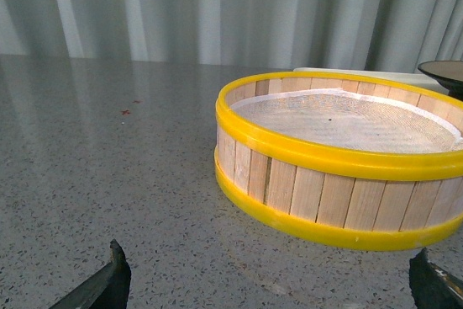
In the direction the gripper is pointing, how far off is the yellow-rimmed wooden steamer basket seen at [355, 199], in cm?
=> 10 cm
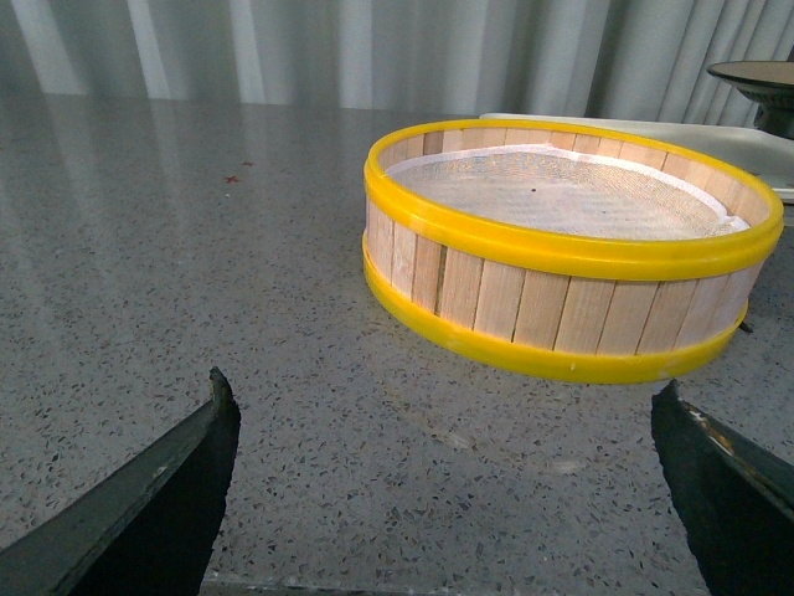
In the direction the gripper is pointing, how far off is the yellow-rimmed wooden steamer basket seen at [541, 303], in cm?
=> 10 cm
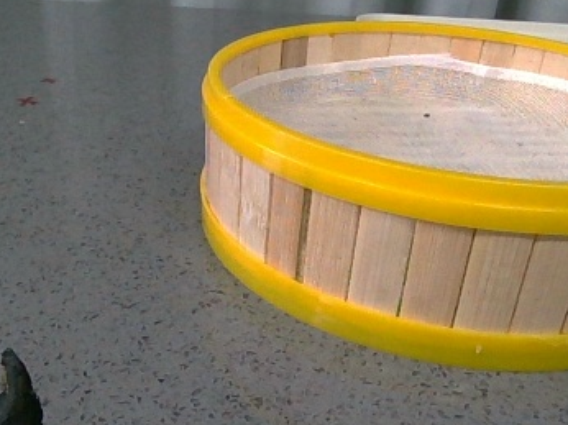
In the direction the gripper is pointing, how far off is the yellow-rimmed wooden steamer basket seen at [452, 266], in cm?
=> 10 cm
